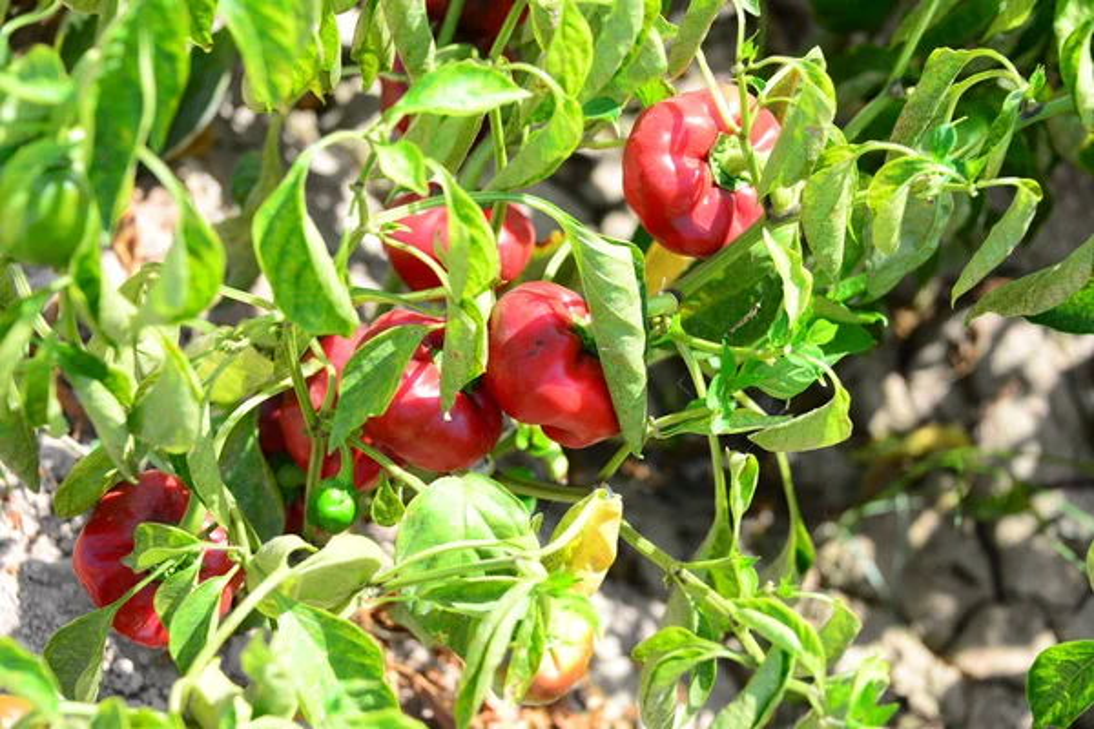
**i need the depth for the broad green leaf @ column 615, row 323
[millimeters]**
840

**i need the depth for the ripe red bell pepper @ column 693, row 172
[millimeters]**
906

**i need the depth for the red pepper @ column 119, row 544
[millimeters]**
909

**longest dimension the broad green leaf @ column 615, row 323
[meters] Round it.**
0.09

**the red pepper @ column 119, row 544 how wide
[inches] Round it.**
3

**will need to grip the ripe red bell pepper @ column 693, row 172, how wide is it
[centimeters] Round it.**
7

